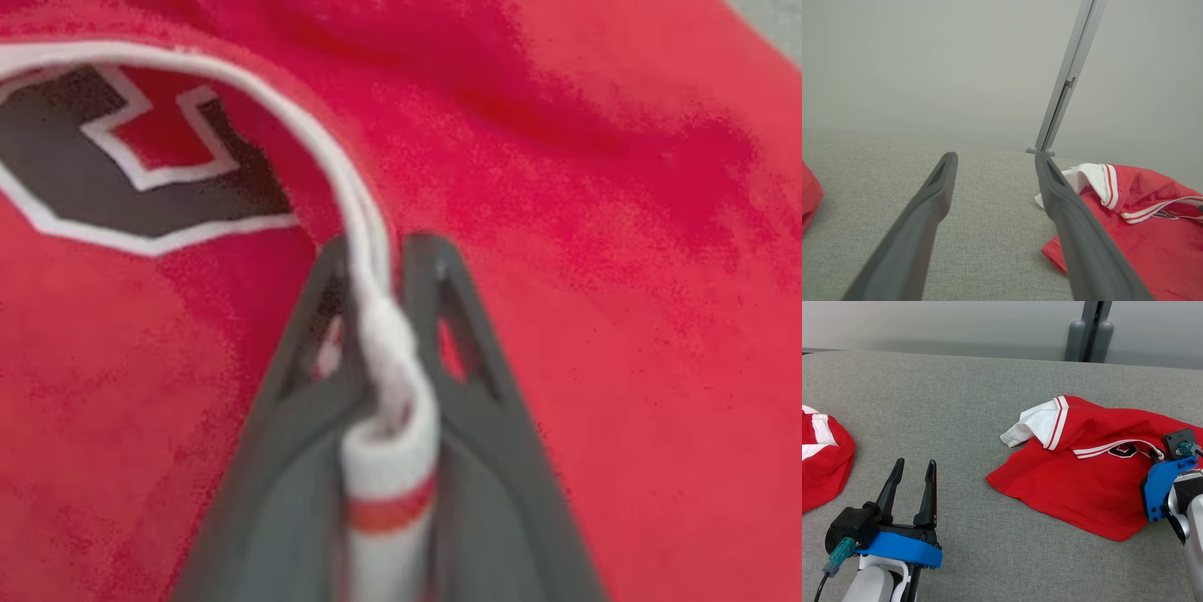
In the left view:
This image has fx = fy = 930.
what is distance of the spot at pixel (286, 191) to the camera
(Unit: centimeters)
12.9 cm
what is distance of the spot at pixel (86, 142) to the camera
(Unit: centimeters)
13.0 cm
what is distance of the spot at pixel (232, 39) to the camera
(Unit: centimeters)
13.3 cm
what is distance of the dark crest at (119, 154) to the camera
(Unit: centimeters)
13.0 cm
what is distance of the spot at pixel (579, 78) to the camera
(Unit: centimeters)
12.5 cm
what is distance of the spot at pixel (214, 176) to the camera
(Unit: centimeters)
13.2 cm
